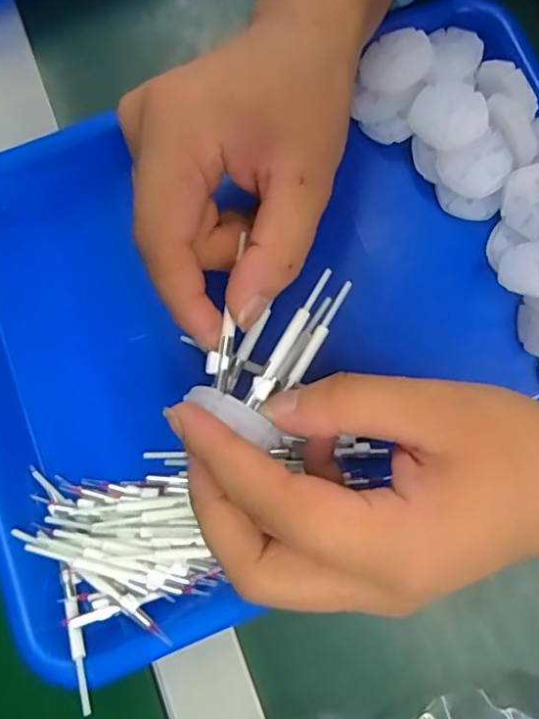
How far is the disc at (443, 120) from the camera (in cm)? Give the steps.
Endpoints: (407, 117), (488, 117)
Actual size: about 4.1 cm
Apparent size = 488 - 407 = 81 px
Focal length: about 550 px
Depth = focal length * actual size / apparent size = 550 * 4.1 / 81 = 27.8 cm
